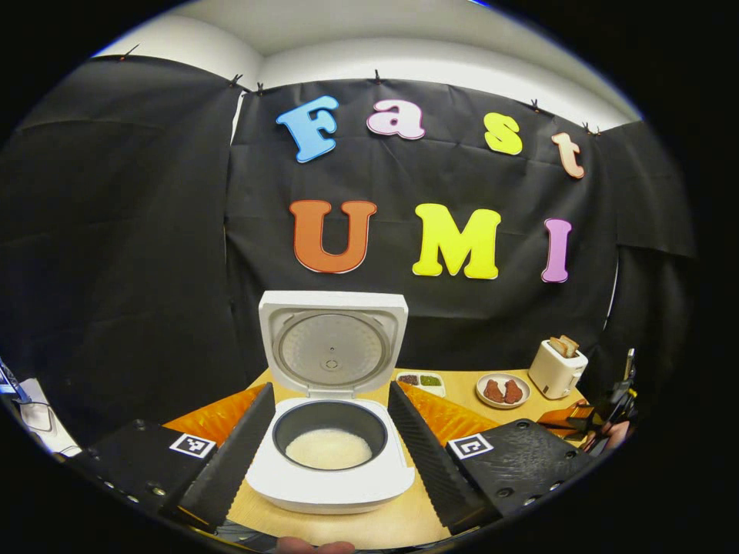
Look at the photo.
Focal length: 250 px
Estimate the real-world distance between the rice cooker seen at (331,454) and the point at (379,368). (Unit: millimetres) About 215 mm apart.
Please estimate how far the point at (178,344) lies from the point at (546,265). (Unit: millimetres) About 1381 mm.
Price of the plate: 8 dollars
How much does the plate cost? The plate costs 8 dollars.
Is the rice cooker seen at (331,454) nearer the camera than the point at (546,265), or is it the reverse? I'd say the rice cooker seen at (331,454).
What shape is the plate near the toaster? The plate is round.
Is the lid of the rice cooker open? Yes, the rice cooker's lid is open.
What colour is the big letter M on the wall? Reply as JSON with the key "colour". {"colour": "yellow"}
